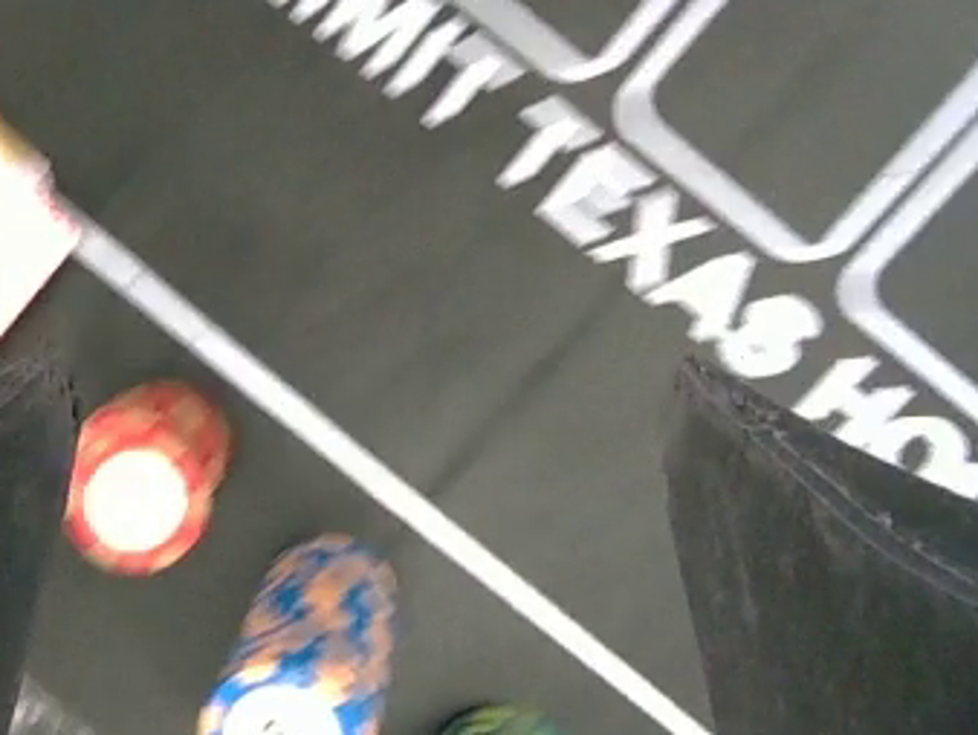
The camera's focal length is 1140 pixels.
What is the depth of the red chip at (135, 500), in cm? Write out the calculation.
Real size ≈ 5.5 cm
Edges: (111, 571), (177, 383)
Apparent size = √((177 - 111)² + (571 - 383)²) = 199 px
Distance = focal length × real size / apparent size = 1140 × 5.5 / 199 = 31.5 cm
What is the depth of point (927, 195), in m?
0.30
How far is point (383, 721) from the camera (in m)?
0.35
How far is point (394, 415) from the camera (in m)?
0.33
